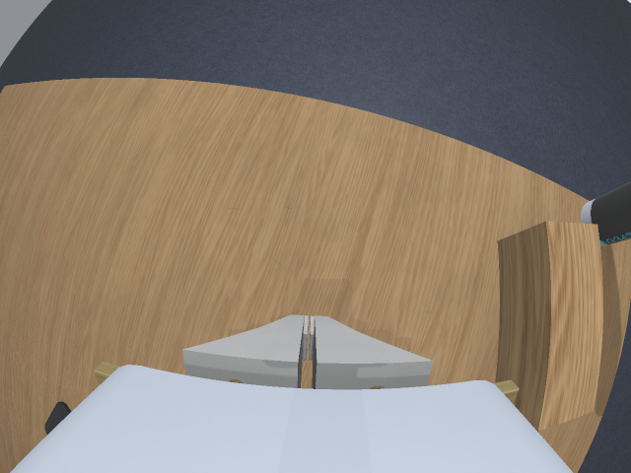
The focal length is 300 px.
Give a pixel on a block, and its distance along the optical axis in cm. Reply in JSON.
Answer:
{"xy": [551, 319], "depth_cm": 13.2}

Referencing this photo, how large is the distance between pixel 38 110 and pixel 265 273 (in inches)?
18.04

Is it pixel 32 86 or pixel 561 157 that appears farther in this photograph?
pixel 561 157

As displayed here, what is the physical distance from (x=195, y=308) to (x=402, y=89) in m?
1.155

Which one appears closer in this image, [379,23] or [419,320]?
[419,320]

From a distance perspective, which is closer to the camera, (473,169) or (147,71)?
(473,169)

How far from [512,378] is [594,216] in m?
0.166

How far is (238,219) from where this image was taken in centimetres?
22.5

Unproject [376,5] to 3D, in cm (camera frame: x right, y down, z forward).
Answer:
(31.3, -119.2, 118.3)

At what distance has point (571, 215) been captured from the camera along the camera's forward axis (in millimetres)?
206

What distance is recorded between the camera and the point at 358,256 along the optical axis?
21.3 centimetres

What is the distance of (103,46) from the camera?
1313 mm

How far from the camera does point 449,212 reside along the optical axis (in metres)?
0.215

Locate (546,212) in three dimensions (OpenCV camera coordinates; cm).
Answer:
(20.7, -2.2, 20.9)

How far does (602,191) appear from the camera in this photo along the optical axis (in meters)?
0.912

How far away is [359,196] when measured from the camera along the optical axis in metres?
0.222

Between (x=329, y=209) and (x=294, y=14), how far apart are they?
1471 millimetres

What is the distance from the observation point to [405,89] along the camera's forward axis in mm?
1058
